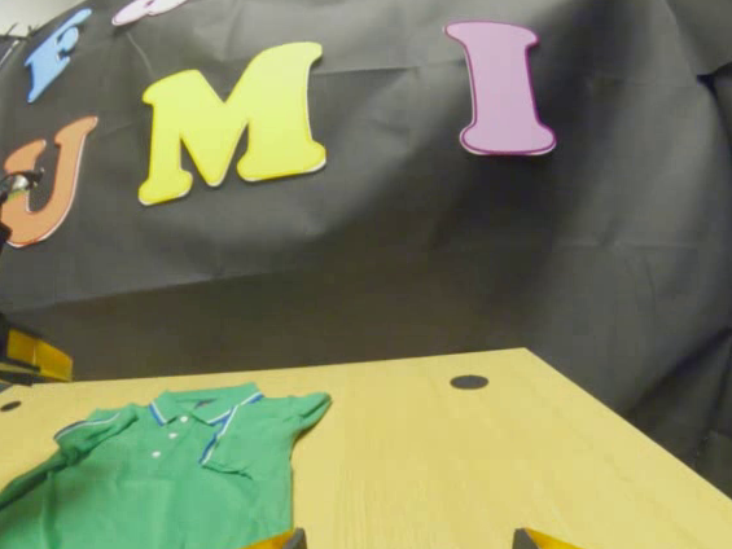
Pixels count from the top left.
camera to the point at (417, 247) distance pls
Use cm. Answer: 64.2
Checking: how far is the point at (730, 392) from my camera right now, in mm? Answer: 510
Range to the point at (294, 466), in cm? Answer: 35.3
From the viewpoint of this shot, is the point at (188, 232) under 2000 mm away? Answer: Yes
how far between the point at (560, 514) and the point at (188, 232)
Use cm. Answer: 67.7
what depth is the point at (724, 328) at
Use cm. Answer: 51.8
